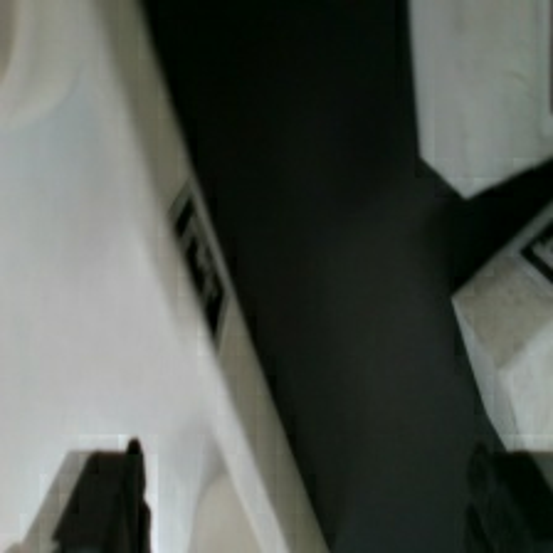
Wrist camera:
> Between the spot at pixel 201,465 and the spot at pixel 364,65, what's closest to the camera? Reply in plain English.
Looks like the spot at pixel 364,65.
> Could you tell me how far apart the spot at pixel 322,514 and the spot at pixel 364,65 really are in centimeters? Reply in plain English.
Straight line: 9.1 cm.
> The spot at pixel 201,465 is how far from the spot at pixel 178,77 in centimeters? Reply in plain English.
My estimate is 7.5 cm.
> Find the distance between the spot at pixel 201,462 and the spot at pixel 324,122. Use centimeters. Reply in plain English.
Just about 7.9 cm.
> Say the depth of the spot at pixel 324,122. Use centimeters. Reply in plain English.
Around 11.9 cm.
